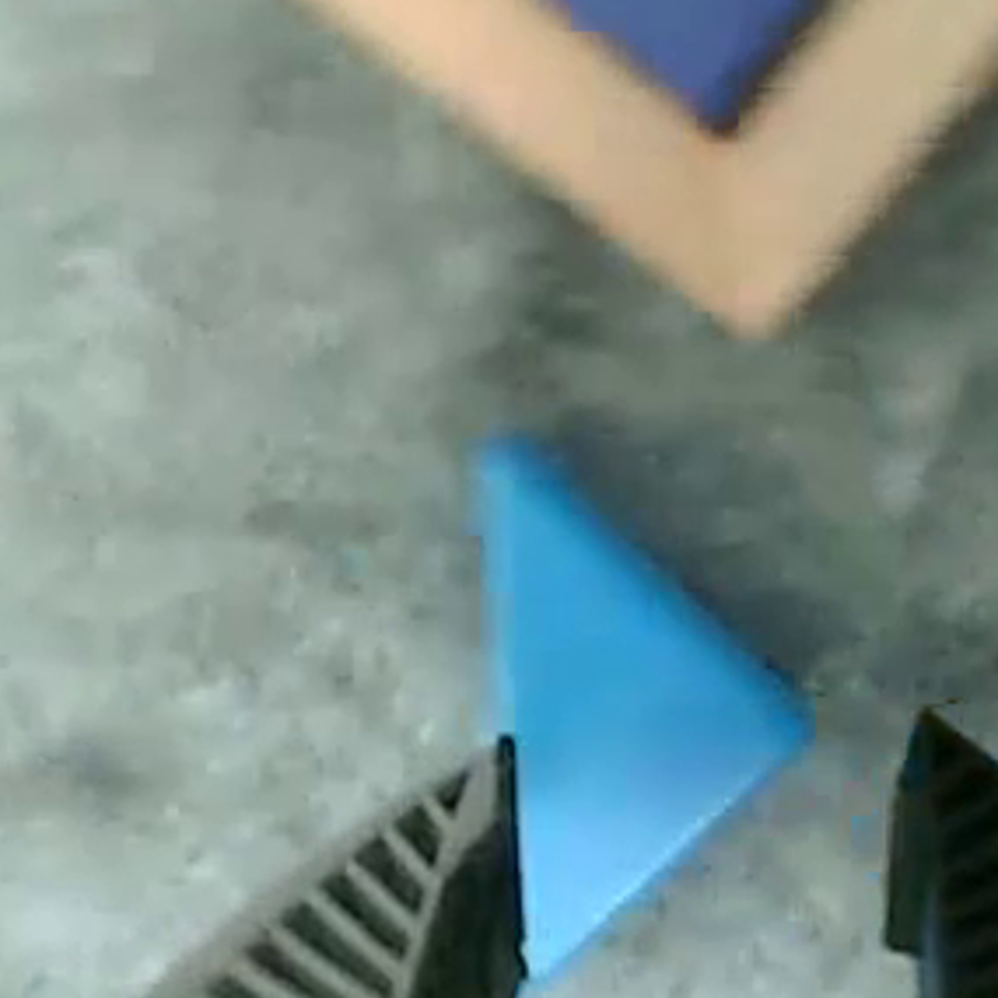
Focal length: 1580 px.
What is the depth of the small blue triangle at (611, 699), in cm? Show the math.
Physical size ≈ 2.3 cm
Edge pixels: (495, 715), (780, 676)
Apparent size = √((780 − 495)² + (715 − 676)²) = 288 px
Depth = focal length × physical size / apparent size = 1580 × 2.3 / 288 = 12.6 cm
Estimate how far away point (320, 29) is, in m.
0.12
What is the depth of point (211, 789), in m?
0.14
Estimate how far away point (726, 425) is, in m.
0.13
